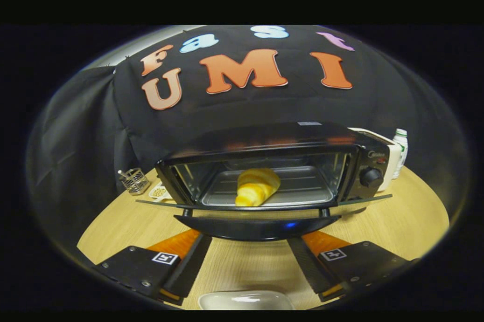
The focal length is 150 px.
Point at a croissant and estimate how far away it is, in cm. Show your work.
Pixel: (258, 184)
Opposite edges: (237, 187), (278, 187)
Span in pixels = 278 − 237 = 41 px
Physical span ≈ 8.0 cm
Depth = focal length × physical span / span in pixels = 150 × 8.0 / 41 = 29.3 cm
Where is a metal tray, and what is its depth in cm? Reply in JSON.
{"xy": [304, 190], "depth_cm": 29.0}
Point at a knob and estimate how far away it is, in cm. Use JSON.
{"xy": [370, 176], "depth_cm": 17.1}
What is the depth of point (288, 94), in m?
0.61
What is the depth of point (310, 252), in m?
0.09
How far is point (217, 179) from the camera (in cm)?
37.5
